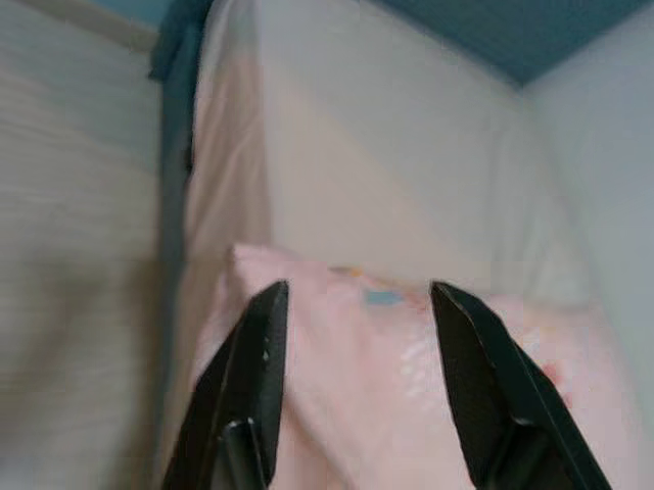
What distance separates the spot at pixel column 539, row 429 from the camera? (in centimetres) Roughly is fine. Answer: 7 cm
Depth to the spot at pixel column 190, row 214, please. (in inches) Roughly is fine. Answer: 25 in
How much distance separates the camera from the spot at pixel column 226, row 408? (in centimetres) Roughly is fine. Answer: 7 cm
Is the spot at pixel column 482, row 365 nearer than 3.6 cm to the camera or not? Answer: nope
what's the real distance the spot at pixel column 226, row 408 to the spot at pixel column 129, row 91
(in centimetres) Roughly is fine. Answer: 102 cm
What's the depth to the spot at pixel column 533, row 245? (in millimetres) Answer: 806 mm
